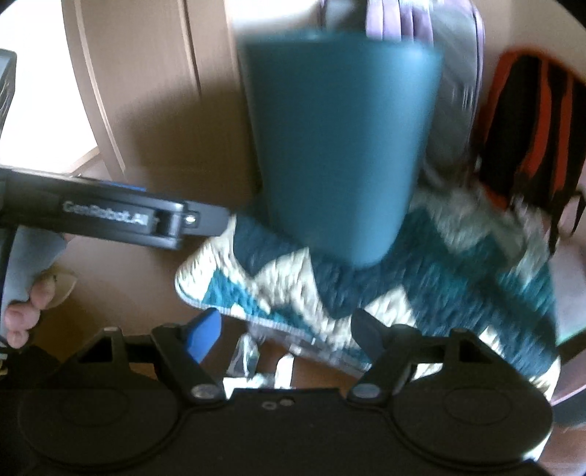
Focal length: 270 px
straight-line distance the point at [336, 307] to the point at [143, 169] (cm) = 104.6
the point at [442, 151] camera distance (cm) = 45.2
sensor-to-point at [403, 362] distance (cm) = 6.9
